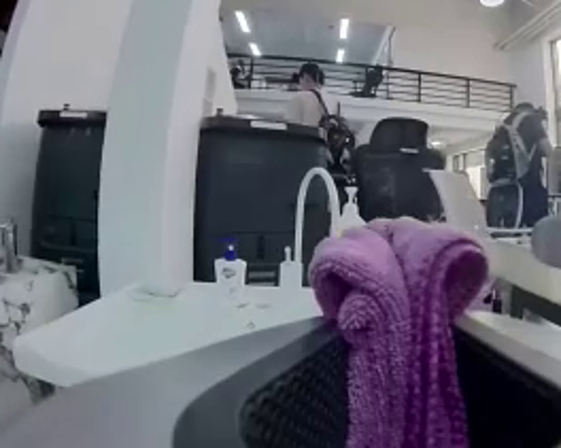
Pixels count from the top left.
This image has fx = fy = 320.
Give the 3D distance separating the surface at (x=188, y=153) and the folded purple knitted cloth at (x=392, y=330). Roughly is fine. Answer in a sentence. As the crow flies, the surface at (x=188, y=153) to the folded purple knitted cloth at (x=392, y=330) is 1.1 m.
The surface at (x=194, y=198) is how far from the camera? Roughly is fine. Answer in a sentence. The estimated depth of the surface at (x=194, y=198) from the camera is 1.2 m.
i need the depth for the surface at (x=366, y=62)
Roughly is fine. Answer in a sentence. The estimated depth of the surface at (x=366, y=62) from the camera is 5.9 m.
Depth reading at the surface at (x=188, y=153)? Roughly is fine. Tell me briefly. The surface at (x=188, y=153) is at a depth of 1.1 m.
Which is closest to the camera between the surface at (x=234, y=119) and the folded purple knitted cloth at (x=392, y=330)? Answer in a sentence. Of the surface at (x=234, y=119) and the folded purple knitted cloth at (x=392, y=330), the one in front from the camera's view is the folded purple knitted cloth at (x=392, y=330).
